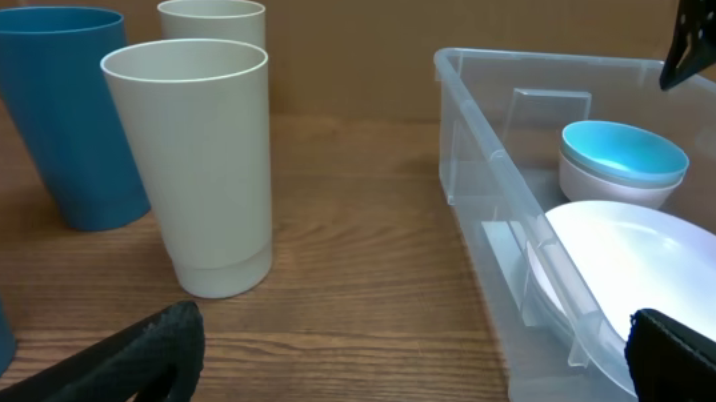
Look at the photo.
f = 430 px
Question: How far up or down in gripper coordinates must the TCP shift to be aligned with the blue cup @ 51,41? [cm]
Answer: Up 2.5 centimeters

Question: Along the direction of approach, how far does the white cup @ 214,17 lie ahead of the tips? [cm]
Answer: Approximately 30.4 centimeters

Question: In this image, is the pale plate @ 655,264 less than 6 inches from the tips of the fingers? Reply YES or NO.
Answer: NO

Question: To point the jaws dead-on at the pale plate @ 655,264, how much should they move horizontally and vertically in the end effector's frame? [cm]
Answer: Right 19.2 centimeters / down 15.0 centimeters

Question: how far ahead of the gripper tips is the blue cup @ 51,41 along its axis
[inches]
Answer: Approximately 8.5 inches

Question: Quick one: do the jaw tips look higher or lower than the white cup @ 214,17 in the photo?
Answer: Lower

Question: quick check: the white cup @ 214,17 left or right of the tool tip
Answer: Left

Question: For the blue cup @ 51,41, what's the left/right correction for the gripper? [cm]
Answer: Left 23.8 centimeters

